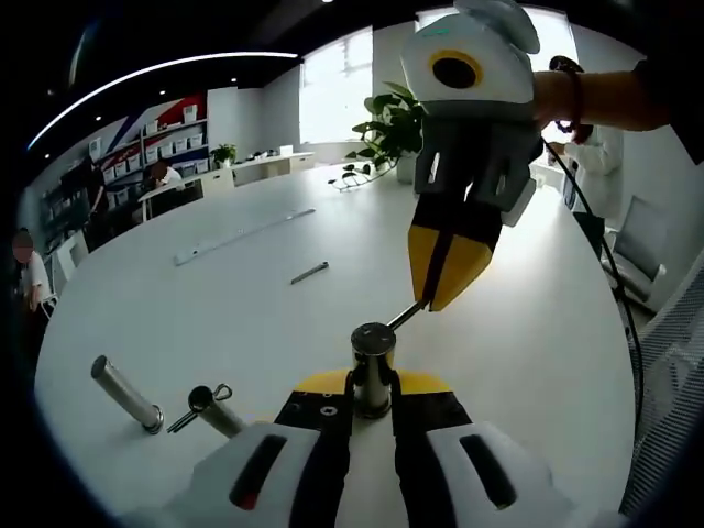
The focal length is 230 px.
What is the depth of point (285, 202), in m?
0.536
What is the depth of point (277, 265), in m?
0.279
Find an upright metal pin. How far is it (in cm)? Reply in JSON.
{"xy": [373, 354], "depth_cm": 9.4}
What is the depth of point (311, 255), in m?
0.300
